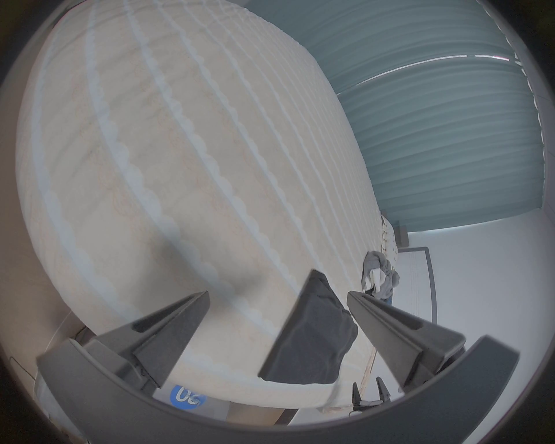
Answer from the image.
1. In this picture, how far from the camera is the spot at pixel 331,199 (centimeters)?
Approx. 37.9 cm.
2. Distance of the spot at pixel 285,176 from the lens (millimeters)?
Approx. 246 mm.
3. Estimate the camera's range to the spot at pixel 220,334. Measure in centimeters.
Approx. 13.1 cm.
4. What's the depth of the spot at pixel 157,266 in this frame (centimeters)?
Approx. 10.3 cm.
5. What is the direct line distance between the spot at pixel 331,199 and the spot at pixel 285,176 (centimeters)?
Approx. 18.6 cm.
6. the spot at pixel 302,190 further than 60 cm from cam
Nope.
